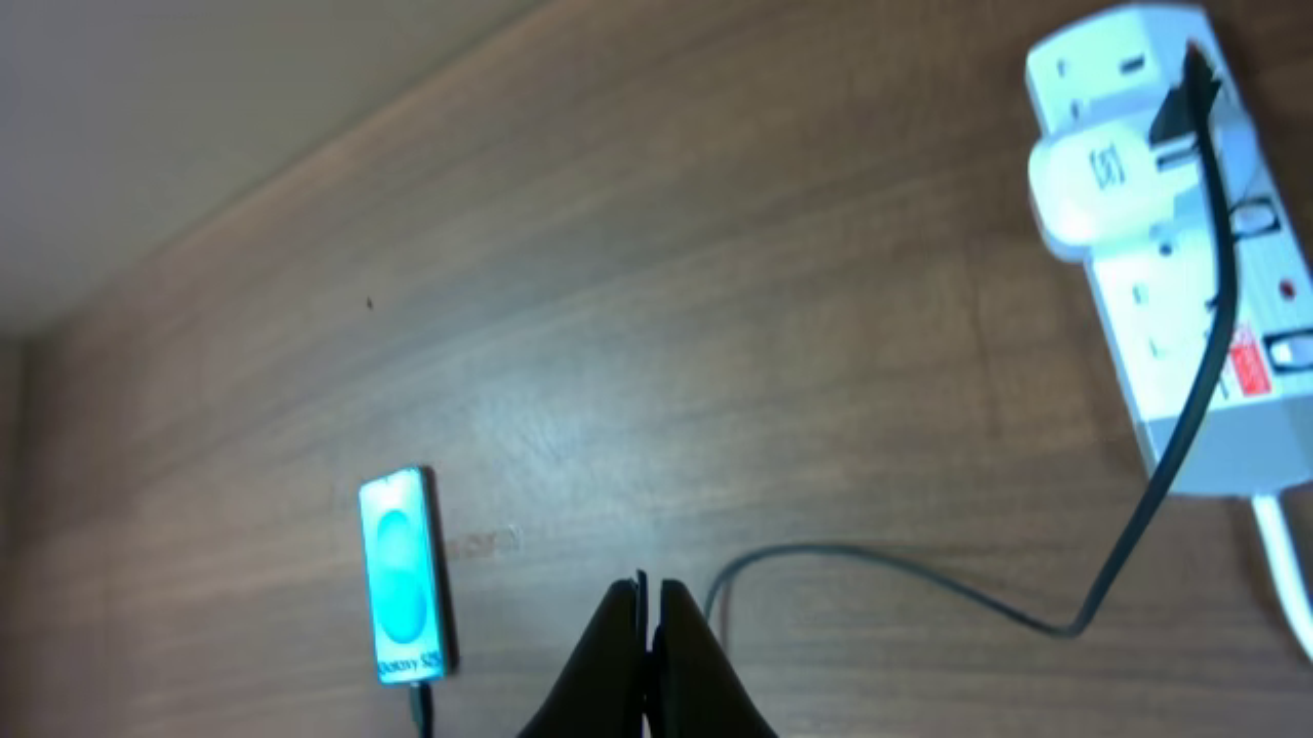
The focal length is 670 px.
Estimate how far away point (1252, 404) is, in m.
0.246
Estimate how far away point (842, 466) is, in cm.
34.0
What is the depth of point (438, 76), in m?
0.540
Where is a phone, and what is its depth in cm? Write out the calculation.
Pixel: (399, 501)
Edges: (393, 471), (417, 681)
Apparent span = sqrt((417 - 393)^2 + (681 - 471)^2) = 211 px
Real span: about 14.6 cm
Depth = focal length * real span / apparent span = 670 * 14.6 / 211 = 46.4 cm
